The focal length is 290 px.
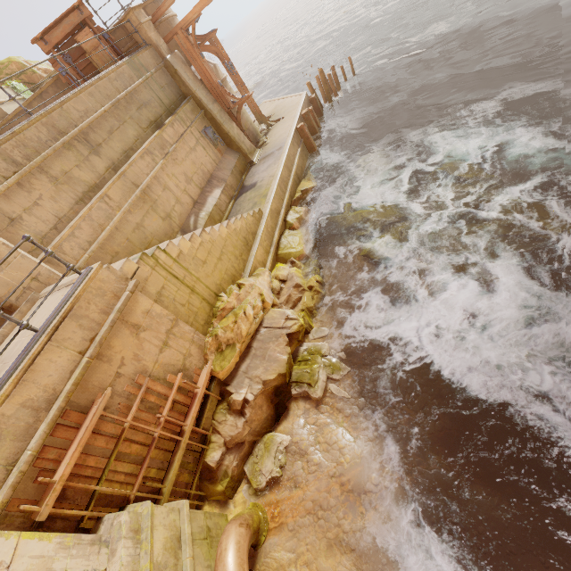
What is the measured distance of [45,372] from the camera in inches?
167

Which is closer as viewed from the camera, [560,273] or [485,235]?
[560,273]

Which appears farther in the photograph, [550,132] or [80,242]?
[550,132]

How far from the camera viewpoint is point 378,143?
14.0 metres

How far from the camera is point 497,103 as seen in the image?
36.4 ft

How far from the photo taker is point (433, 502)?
4891 millimetres

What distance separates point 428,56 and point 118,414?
898 inches

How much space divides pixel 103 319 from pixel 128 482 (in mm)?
2799

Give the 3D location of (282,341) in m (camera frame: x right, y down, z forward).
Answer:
(-0.08, 1.43, 7.32)

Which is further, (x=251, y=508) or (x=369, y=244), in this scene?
(x=369, y=244)

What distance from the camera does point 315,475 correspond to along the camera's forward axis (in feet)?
18.5

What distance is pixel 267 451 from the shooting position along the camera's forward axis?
612 cm

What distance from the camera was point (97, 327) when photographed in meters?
4.96

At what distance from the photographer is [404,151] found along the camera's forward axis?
1245cm

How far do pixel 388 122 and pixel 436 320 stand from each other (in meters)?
12.3

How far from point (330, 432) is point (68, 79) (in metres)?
15.2

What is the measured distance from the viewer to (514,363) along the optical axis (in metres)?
5.59

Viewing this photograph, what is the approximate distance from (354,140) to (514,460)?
15.2 metres

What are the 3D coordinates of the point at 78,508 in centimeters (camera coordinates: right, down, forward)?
(-305, 330, 422)

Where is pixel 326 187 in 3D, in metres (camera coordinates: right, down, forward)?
(2.05, -4.82, 14.09)

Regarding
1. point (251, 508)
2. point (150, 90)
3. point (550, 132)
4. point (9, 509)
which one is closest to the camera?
point (9, 509)

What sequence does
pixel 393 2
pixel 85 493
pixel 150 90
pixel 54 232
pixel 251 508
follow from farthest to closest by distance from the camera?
1. pixel 393 2
2. pixel 150 90
3. pixel 54 232
4. pixel 251 508
5. pixel 85 493

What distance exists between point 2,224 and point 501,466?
437 inches
